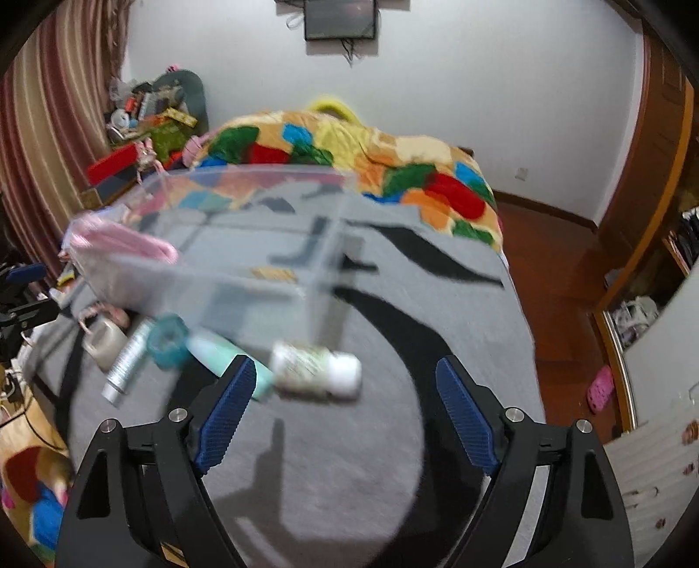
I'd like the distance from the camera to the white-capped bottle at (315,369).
It's 14.4 centimetres away.
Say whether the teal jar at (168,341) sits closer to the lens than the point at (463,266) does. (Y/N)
Y
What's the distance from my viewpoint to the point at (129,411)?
Roughly 13.5 centimetres.
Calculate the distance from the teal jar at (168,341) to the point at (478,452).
They're about 20.4 centimetres apart.
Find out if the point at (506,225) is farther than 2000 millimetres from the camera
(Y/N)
N
